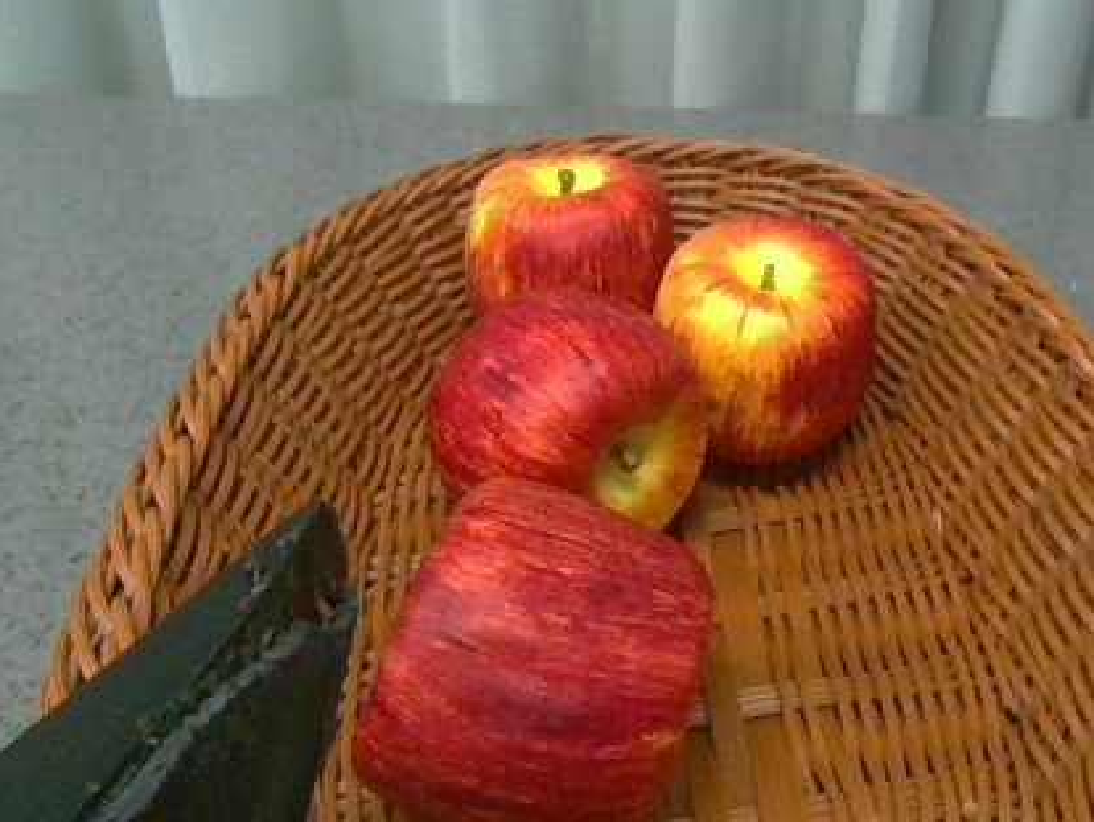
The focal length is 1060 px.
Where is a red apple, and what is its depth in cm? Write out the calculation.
Pixel: (770, 302)
Endpoints: (733, 218), (822, 442)
Size in the image = √((822 - 733)² + (442 - 218)²) = 241 px
Actual size ≈ 7.2 cm
Depth = focal length × actual size / size in the image = 1060 × 7.2 / 241 = 31.7 cm
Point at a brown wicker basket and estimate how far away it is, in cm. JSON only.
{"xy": [971, 704], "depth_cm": 25.0}
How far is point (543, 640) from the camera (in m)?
0.19
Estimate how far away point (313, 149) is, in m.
0.56
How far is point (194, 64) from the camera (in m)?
0.61
